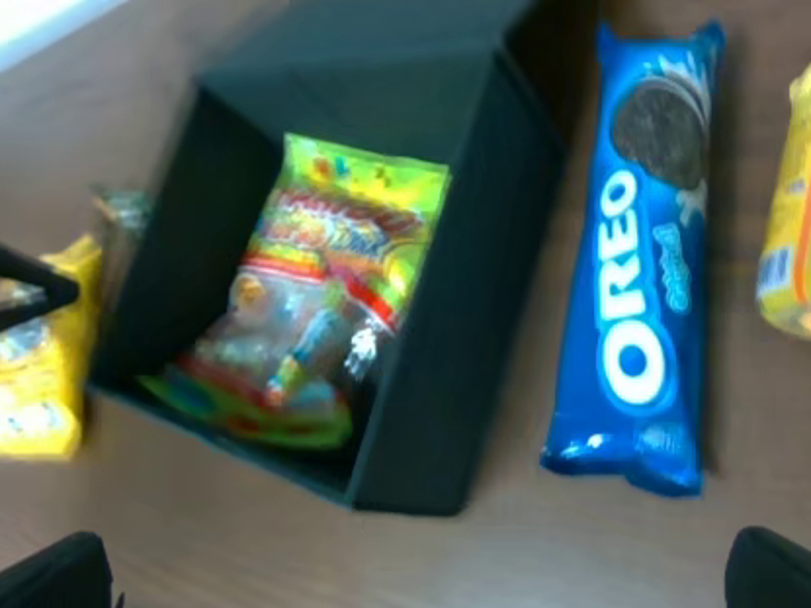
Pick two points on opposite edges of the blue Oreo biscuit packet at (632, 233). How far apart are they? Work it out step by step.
Real size: about 16.3 cm
Opposite edges: (621, 473), (642, 42)
Size in the image = sqrt((642 - 621)^2 + (473 - 42)^2) = 432 px
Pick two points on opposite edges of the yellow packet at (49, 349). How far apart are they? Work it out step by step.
Real size: about 17.8 cm
Opposite edges: (14, 459), (85, 237)
Size in the image = sqrt((85 - 14)^2 + (459 - 237)^2) = 233 px
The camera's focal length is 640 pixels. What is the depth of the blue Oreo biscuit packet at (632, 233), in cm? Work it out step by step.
Distance from the camera = focal length * real size / size in the image = 640 * 16.3 / 432 = 24.1 cm
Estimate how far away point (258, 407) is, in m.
0.324
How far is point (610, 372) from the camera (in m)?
0.224
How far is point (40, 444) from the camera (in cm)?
44.6
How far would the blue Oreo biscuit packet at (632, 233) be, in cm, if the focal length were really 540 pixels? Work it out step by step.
Distance from the camera = focal length * real size / size in the image = 540 * 16.3 / 432 = 20.4 cm
